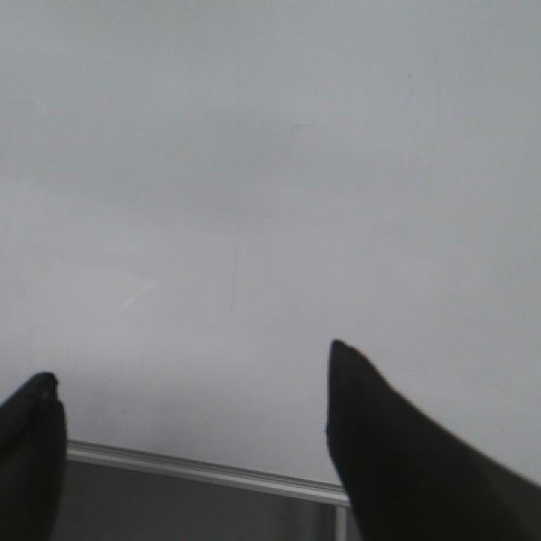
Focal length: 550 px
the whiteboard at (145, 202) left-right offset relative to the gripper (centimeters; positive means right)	-2.8
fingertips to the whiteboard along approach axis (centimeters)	19.6
